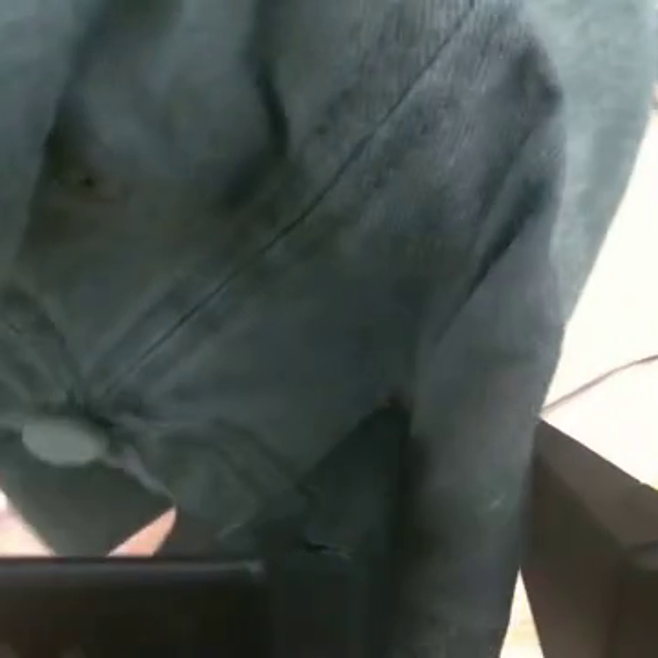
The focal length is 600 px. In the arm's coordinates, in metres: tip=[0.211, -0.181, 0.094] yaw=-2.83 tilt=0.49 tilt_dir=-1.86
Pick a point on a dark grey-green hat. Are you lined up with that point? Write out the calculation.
Dark grey-green hat: at (238, 218)
Spot straight below the gripper: (340, 396)
Error right in the picture ~ -0.039 m
Error up in the picture ~ 0.037 m
Picture right, in the arm's axes = (cos(yaw), sin(yaw)) = (cos(-2.83), sin(-2.83)) = (-0.952, -0.307)
Picture up, in the arm's axes = (-sin(yaw), cos(yaw)) = (0.307, -0.952)
Move = error right * picture right + error up * picture up = -0.039 * (-0.952, -0.307) + 0.037 * (0.307, -0.952) = (0.048, -0.023) m
Goal = tip + move = (0.211, -0.181) + (0.048, -0.023) = (0.259, -0.204) m
Distance to move = sqrt(0.048**2 + (-0.023)**2) = 0.053 m
Lined up (within 0.02 m)? 0.053 >= 0.02, so no
